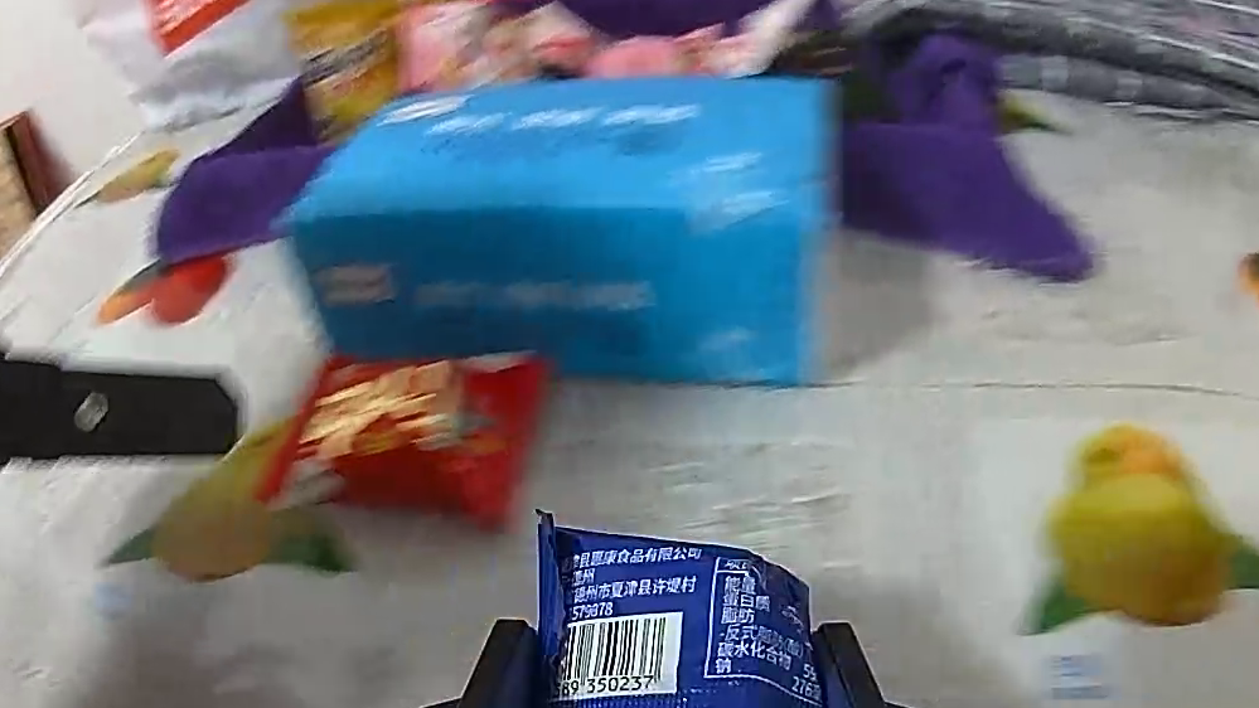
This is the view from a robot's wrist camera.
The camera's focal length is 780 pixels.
So between the blue tissue pack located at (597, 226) and the red packet located at (437, 436), which one is the smaller item in reality?
A) the red packet
B) the blue tissue pack
A
With the red packet located at (437, 436) as the goal, is the required motion of the blue snack packet located at (674, 653) to the left or to the right in the image?
A) left
B) right
A
With respect to the camera, is the red packet located at (437, 436) moved farther or closer when it's brought to the blue snack packet located at (674, 653)?
A) farther
B) closer
B
